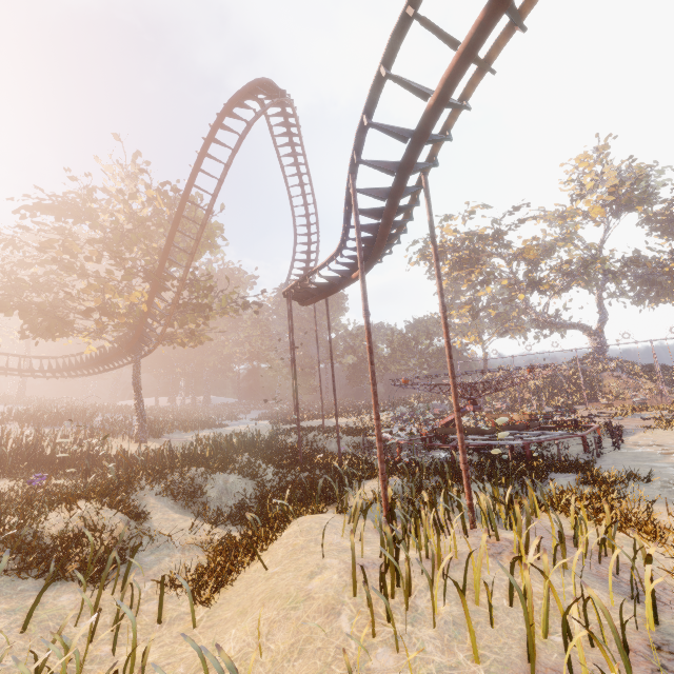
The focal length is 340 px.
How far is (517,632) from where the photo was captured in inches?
178

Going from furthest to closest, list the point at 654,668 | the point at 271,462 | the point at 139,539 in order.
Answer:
the point at 271,462, the point at 139,539, the point at 654,668

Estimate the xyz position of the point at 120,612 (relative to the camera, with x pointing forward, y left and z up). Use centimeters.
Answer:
(629, 404, -514)

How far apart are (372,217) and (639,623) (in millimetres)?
9950

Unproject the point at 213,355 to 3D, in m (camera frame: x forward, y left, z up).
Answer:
(69.06, 25.36, -3.78)

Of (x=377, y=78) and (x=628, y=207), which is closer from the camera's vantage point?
(x=377, y=78)

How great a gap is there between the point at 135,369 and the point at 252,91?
20.0 meters

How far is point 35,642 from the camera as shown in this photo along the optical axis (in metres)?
5.25

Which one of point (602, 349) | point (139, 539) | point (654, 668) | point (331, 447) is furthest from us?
point (602, 349)

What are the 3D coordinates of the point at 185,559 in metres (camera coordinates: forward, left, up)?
(7.73, 3.47, -5.11)

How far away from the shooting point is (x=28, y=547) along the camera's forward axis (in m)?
7.20

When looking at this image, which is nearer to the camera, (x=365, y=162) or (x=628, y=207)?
(x=365, y=162)

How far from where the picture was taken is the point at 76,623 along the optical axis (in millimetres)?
5777

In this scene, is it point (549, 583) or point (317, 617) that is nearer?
point (549, 583)

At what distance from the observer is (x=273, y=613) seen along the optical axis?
17.3 ft

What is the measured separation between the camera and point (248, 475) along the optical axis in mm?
14305

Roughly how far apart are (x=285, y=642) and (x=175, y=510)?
26.6 ft

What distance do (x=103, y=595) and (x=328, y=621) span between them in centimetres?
499

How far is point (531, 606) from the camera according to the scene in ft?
13.5

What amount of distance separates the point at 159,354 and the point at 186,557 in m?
60.4

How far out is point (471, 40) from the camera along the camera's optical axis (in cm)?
614

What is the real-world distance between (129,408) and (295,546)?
46495 millimetres

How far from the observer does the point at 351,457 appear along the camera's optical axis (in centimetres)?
1794
